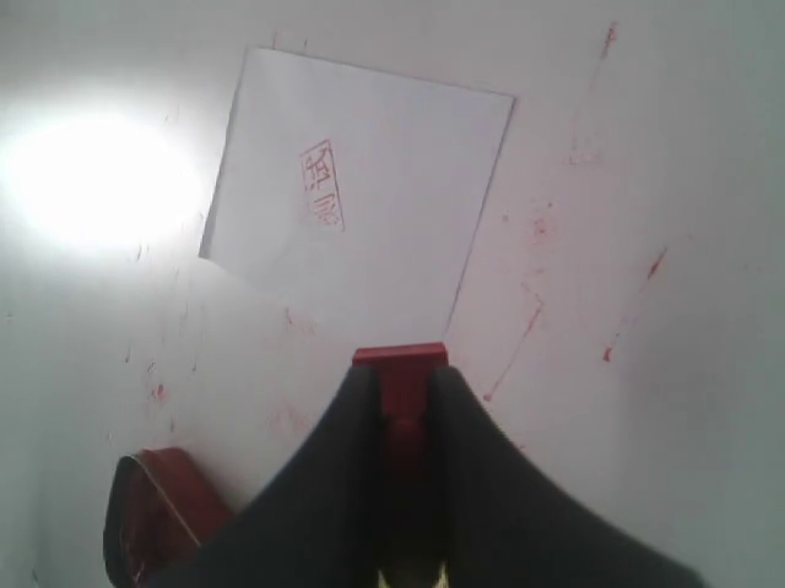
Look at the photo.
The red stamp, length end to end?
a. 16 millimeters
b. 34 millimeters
b

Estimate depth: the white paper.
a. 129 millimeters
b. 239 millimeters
b

